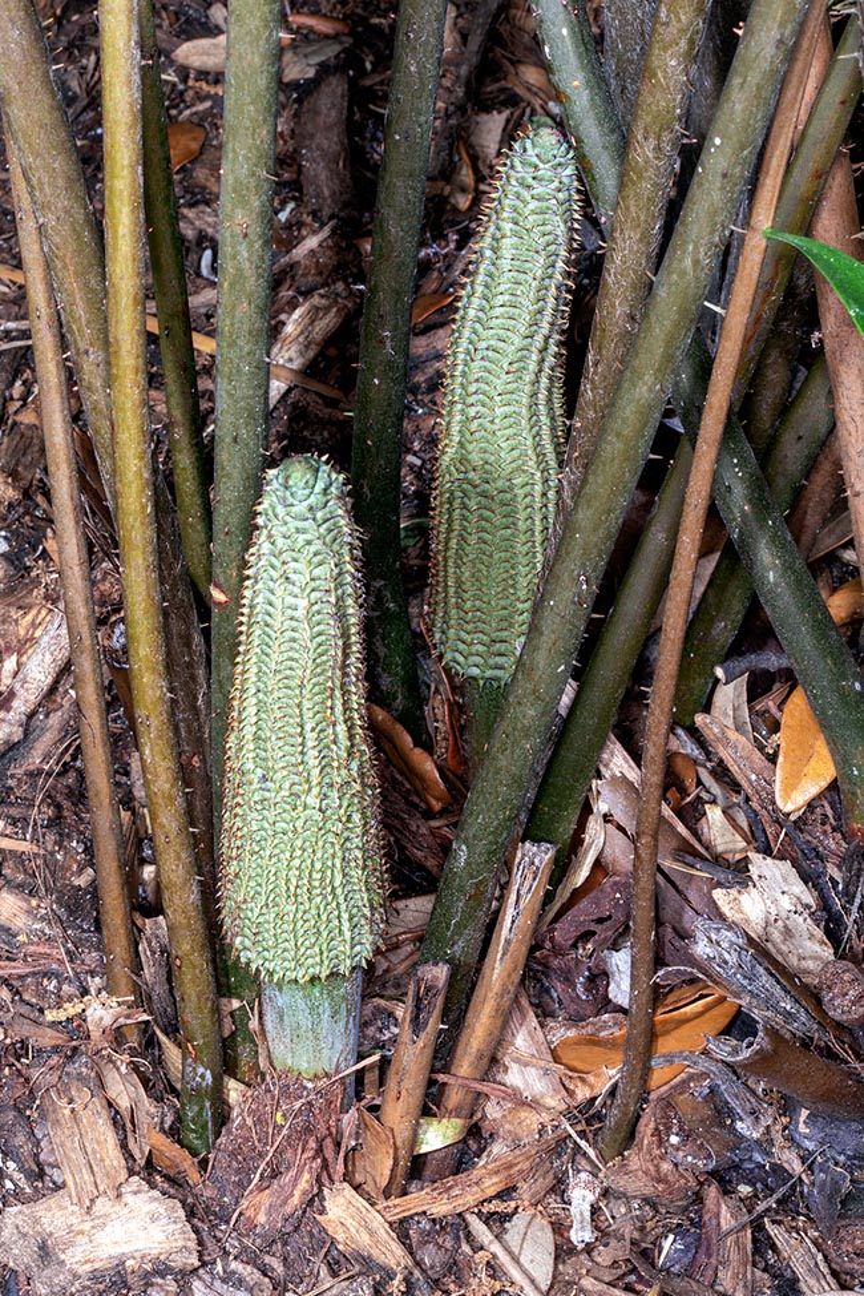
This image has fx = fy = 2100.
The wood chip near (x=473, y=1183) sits 31.1 inches from the camera.
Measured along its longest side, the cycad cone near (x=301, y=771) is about 8.3 inches.
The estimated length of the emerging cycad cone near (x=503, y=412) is 8.2 inches.
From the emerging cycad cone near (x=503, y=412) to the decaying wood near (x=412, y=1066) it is 9.6 inches.
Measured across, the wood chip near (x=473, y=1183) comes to 0.5 inches.
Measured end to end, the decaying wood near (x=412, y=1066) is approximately 3.4 inches.
